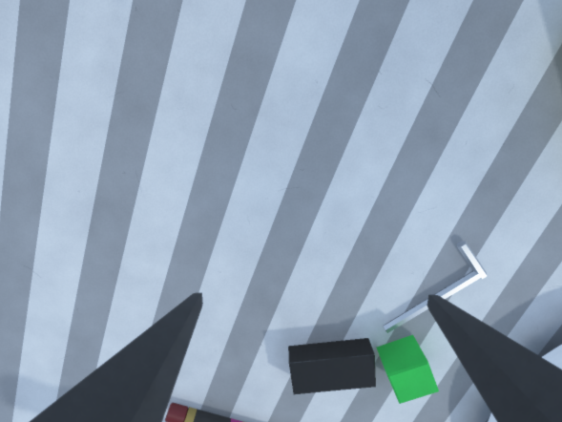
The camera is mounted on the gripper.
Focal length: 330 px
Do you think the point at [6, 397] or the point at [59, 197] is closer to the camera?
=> The point at [59, 197].
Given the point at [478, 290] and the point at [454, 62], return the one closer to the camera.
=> The point at [454, 62].
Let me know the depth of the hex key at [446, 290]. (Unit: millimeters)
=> 215 mm.
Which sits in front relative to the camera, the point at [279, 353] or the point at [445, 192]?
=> The point at [445, 192].
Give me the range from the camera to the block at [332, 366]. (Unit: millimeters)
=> 219 mm.
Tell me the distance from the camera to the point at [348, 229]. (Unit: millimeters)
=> 206 mm.
